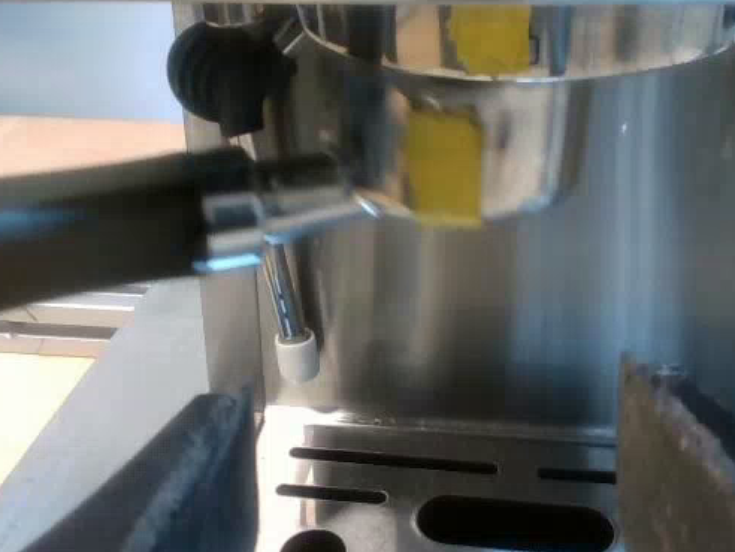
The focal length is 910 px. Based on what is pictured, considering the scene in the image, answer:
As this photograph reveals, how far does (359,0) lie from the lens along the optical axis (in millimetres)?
125

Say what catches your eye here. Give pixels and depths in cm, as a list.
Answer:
- black knob (223, 74): 24.2 cm
- slotted metal drip tray (380, 483): 28.1 cm

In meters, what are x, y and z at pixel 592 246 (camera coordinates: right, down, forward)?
(0.065, -0.009, 0.262)

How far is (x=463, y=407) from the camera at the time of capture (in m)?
0.30

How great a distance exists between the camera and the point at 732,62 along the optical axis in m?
0.23

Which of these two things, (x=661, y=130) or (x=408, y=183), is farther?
(x=661, y=130)

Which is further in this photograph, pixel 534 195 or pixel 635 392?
pixel 534 195

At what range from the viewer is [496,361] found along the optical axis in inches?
11.29

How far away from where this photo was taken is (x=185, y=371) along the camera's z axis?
0.34 m

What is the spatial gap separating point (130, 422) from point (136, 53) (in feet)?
1.61

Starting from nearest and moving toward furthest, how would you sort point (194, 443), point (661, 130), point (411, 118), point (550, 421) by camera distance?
point (194, 443) < point (411, 118) < point (661, 130) < point (550, 421)

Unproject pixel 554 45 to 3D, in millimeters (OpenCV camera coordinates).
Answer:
(30, -37, 145)

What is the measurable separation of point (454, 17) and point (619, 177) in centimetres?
12.2

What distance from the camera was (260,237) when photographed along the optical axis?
188 mm

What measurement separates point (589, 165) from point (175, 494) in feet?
0.61

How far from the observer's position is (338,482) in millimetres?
283

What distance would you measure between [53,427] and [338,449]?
0.10 metres

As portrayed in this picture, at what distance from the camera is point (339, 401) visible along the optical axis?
306 millimetres
